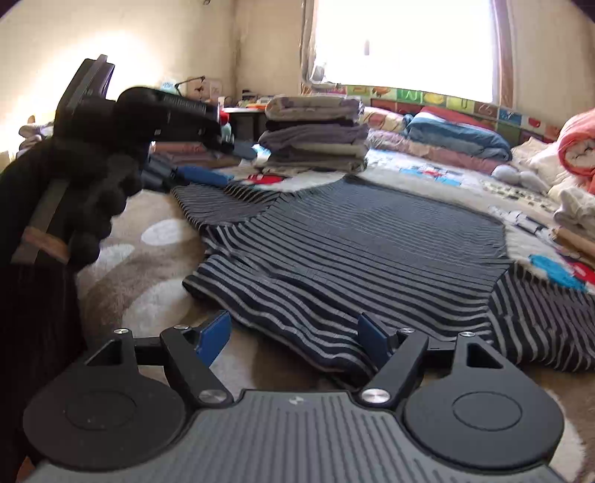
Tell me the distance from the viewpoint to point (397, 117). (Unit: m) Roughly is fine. 1.3
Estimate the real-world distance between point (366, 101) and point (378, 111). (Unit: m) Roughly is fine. 0.3
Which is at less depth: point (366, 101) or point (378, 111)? point (378, 111)
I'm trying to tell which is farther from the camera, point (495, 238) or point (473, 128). point (473, 128)
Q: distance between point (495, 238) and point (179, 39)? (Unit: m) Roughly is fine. 2.4
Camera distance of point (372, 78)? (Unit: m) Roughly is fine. 1.6
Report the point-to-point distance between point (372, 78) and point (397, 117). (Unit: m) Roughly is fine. 0.6
